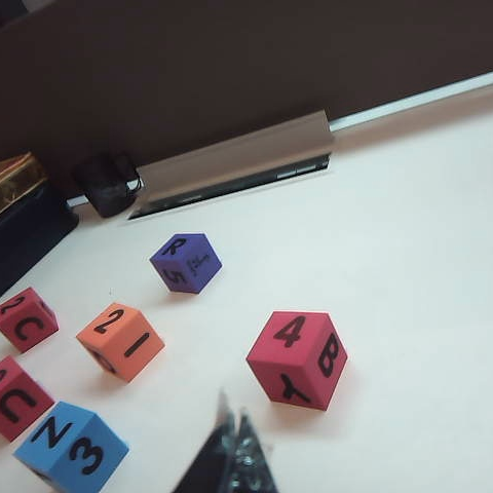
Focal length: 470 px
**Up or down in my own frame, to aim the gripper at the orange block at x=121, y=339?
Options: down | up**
down

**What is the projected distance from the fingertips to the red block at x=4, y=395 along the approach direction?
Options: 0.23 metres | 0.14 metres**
0.23 metres

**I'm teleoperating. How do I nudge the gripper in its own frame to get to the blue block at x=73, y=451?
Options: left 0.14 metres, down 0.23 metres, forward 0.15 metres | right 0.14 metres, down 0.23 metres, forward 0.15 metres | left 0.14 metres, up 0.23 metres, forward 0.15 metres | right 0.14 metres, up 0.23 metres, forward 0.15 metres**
left 0.14 metres, down 0.23 metres, forward 0.15 metres

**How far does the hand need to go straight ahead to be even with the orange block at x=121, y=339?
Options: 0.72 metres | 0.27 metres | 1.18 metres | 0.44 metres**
0.27 metres

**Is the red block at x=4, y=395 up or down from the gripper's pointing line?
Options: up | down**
down

